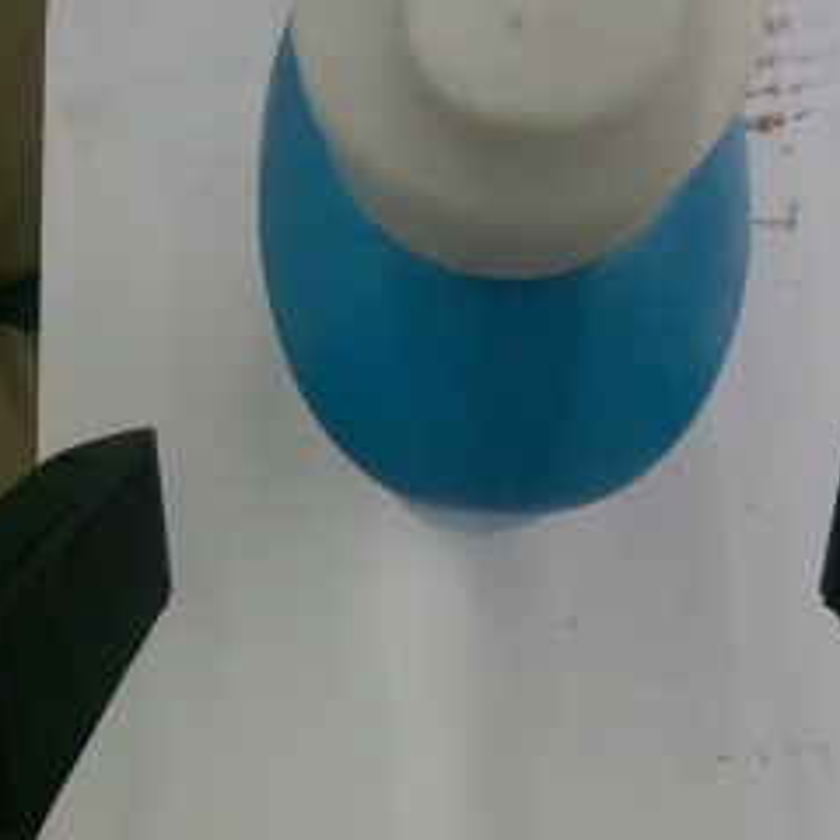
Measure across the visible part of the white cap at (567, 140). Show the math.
Physical span ≈ 2.6 cm
Opposite edges: (330, 140), (712, 140)
Span in the image = 712 - 330 = 382 px
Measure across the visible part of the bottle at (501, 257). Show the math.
Physical span ≈ 4.9 cm
Opposite edges: (264, 257), (747, 257)
Span in the image = 747 - 264 = 483 px
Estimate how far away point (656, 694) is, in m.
0.23
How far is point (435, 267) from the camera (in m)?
0.07
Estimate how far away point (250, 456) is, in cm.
24.0
